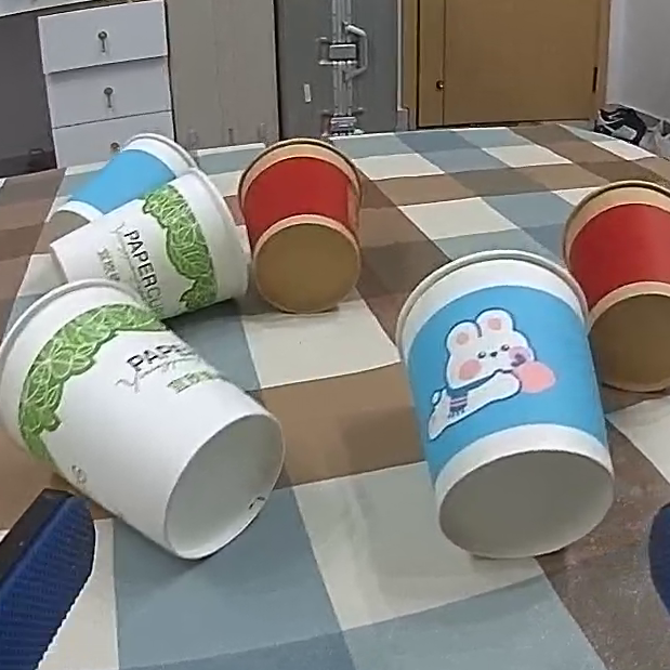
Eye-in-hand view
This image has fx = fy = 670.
Is the white cup at (x=154, y=258)'s pixel column index in the image higher than the blue bunny cup at (x=500, y=404)'s?
Options: no | yes
Answer: no
Does the white cup at (x=154, y=258) sit sideways between the red cup at (x=641, y=299) and the image's right edge?
Options: yes | no
Answer: no
If they were exactly equal in size, which would fill less of the frame: the white cup at (x=154, y=258) or the blue bunny cup at (x=500, y=404)?
Options: the white cup | the blue bunny cup
Answer: the white cup
Flicking between left and right images of a stereo camera here, which would appear to jump less: the blue bunny cup at (x=500, y=404) or the white cup at (x=154, y=258)?
Options: the white cup | the blue bunny cup
Answer: the white cup
If you sort the blue bunny cup at (x=500, y=404) and the red cup at (x=641, y=299) by x ascending, which is at index 0, the blue bunny cup at (x=500, y=404) or the red cup at (x=641, y=299)?
Options: the blue bunny cup | the red cup
Answer: the blue bunny cup
